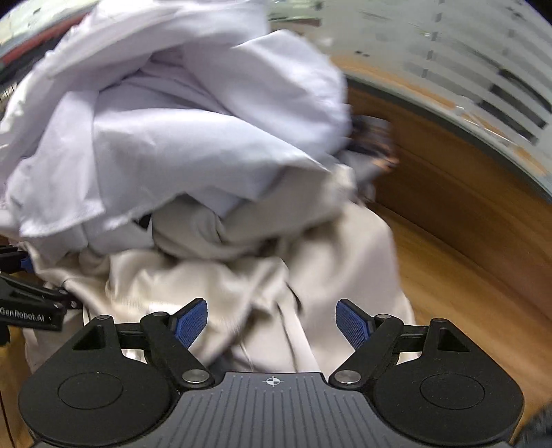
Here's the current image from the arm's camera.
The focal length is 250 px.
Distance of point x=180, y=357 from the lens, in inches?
2.4
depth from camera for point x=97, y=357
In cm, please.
5.2
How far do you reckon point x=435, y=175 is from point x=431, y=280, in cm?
13.7
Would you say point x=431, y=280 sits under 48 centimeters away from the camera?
yes
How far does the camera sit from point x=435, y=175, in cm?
27.5
